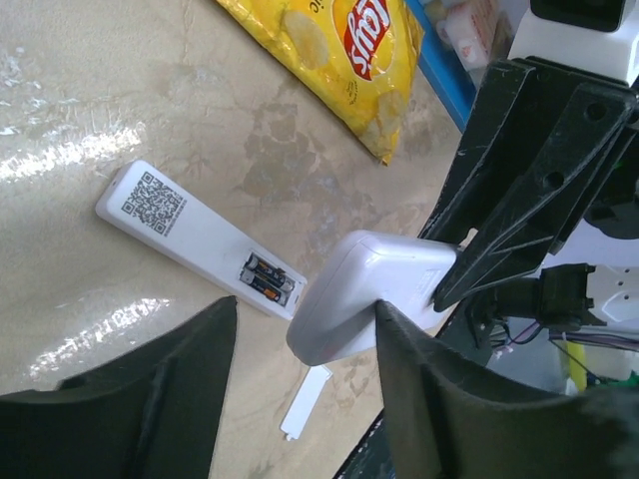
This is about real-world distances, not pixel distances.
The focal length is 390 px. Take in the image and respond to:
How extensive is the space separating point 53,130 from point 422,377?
8.40 inches

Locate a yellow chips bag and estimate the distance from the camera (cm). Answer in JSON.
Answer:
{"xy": [339, 50], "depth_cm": 33.2}

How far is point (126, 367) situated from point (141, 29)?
0.223 m

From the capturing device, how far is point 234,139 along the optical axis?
27.6 cm

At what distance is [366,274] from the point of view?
0.425 ft

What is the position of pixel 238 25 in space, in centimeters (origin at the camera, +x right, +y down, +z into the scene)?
(-6.4, -15.7, 27.9)

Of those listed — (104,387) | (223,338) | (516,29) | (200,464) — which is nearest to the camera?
(104,387)

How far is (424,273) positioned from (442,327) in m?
0.375

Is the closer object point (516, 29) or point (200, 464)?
point (200, 464)

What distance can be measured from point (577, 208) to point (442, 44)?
361mm

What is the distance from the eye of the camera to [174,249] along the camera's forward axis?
221 mm

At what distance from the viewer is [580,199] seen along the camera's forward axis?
8.13 inches

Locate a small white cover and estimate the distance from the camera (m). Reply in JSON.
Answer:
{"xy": [305, 404], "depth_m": 0.322}

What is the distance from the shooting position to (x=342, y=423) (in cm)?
35.8

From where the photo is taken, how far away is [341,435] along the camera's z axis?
0.357 m

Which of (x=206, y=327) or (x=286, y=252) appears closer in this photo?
(x=206, y=327)

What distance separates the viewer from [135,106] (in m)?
0.226

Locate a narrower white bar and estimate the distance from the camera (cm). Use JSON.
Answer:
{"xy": [190, 230], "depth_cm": 22.8}

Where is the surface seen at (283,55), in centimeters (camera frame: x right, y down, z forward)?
(-3.2, -14.1, 29.1)

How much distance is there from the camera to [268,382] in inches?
11.61
